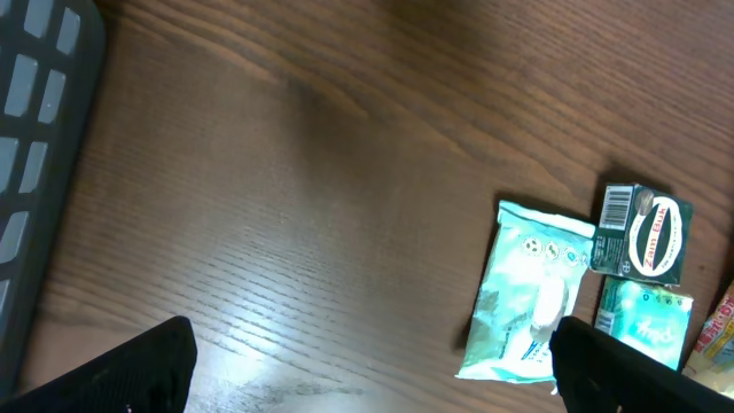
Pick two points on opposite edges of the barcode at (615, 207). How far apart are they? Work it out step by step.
True size ≈ 3.1 cm
Edge pixels: (612, 229), (620, 186)
Size in the image = √((620 − 612)² + (229 − 186)²) = 44 px
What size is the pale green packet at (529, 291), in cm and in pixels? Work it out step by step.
True size ≈ 11.7 cm
Edge pixels: (507, 381), (549, 214)
Size in the image = √((549 − 507)² + (381 − 214)²) = 172 px
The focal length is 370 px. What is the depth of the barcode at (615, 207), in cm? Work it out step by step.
Depth = focal length × true size ÷ size in the image = 370 × 3.1 ÷ 44 = 26.1 cm
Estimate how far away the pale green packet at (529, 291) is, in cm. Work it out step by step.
Depth = focal length × true size ÷ size in the image = 370 × 11.7 ÷ 172 = 25.2 cm
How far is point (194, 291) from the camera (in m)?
0.25
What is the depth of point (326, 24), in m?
0.25
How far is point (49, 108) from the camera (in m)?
0.18
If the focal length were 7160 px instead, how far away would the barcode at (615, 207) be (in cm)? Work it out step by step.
Depth = focal length × true size ÷ size in the image = 7160 × 3.1 ÷ 44 = 504.5 cm
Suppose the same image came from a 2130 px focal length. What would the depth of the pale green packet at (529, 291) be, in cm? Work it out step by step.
Depth = focal length × true size ÷ size in the image = 2130 × 11.7 ÷ 172 = 144.9 cm
